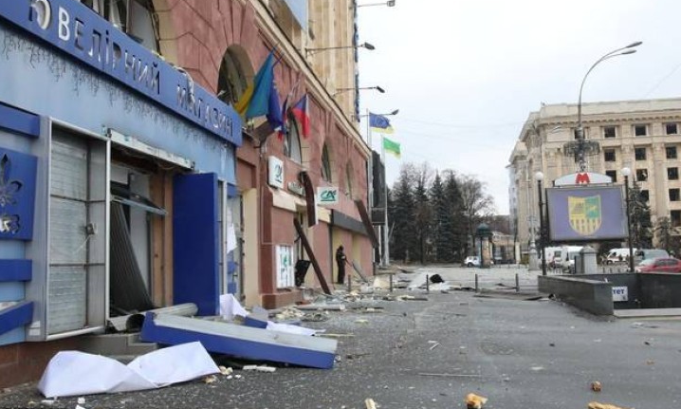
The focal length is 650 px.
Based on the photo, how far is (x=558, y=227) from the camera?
24573 millimetres

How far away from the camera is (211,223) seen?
35.1ft

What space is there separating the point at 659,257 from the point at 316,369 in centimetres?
4025

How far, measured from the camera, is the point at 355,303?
18.3 meters

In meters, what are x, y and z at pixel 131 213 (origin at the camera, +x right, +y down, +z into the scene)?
(-3.18, 0.13, 10.08)

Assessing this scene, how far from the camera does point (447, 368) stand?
25.6 feet

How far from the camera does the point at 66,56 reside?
7408mm

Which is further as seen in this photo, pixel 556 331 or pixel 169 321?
pixel 556 331

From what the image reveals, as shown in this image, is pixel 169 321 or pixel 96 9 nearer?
pixel 169 321

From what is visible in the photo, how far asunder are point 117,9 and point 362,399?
7.36 metres

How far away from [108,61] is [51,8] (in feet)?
4.22

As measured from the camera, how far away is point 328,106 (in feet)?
87.3

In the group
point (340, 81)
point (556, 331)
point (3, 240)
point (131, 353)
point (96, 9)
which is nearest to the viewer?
point (3, 240)

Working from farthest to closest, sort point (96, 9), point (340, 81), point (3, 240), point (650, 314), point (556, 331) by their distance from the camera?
point (340, 81) → point (650, 314) → point (556, 331) → point (96, 9) → point (3, 240)

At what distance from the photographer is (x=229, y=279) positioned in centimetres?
1274

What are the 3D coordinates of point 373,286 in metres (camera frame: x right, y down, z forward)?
(1.48, 3.62, 28.87)

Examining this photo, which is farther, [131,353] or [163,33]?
[163,33]

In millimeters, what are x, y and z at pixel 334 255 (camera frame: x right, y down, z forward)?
(-243, 2219, 28284)

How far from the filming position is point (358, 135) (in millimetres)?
35874

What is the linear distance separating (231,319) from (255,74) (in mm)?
6773

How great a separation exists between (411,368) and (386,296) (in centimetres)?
1416

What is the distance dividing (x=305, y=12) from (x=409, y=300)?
1046cm

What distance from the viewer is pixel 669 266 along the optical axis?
3763cm
